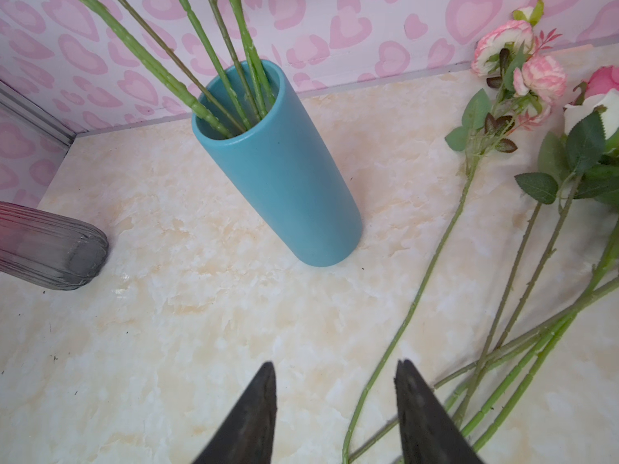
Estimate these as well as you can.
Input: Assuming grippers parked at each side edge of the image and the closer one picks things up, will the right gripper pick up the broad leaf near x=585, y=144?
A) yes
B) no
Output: A) yes
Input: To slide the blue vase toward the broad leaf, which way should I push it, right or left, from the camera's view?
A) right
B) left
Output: A) right
